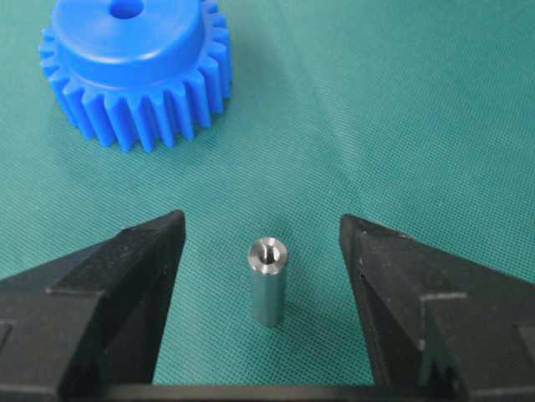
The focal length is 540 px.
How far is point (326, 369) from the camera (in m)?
0.188
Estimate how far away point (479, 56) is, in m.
0.263
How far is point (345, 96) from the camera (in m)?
0.250
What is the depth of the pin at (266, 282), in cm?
15.9
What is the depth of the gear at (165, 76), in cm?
22.4
